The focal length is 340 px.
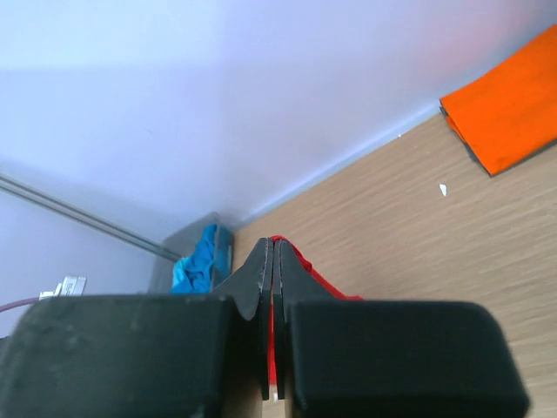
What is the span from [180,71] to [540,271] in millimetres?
705

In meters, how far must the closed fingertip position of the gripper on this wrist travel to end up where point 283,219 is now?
0.78

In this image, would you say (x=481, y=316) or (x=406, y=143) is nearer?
(x=481, y=316)

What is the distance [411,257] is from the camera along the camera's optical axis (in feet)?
2.10

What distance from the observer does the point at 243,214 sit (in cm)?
104.0

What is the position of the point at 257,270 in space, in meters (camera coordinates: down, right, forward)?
(0.020, -0.007, 0.108)

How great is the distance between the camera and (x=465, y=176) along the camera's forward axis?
0.64m

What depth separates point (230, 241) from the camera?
1.01 m

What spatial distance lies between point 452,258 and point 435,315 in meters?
0.63

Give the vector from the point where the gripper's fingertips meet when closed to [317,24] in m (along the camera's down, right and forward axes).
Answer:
(-0.351, 0.071, 0.464)

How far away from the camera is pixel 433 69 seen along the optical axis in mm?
696

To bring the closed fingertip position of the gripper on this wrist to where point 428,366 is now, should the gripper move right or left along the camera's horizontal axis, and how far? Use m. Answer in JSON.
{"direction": "right", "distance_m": 0.017}

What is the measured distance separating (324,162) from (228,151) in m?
0.25

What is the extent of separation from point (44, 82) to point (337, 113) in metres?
0.60

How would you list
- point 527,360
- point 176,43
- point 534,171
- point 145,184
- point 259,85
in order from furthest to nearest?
point 145,184 > point 259,85 > point 176,43 > point 534,171 > point 527,360

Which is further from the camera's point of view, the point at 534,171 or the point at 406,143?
the point at 406,143

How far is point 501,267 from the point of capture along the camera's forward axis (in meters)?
0.53

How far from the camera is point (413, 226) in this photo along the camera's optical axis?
2.172 ft

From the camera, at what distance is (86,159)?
32.74 inches

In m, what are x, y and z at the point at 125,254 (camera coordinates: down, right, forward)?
(0.143, -0.478, 1.054)

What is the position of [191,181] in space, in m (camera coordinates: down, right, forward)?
(-0.073, -0.238, 0.915)

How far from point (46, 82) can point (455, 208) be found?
0.83m

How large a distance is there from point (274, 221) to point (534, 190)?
0.59 m

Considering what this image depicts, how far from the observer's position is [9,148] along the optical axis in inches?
31.02

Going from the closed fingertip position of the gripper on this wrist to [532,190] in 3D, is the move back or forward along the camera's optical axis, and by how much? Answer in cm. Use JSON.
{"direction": "forward", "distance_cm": 40.3}

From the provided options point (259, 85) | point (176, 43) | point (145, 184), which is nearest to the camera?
point (176, 43)

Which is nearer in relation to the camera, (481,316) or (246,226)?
(481,316)
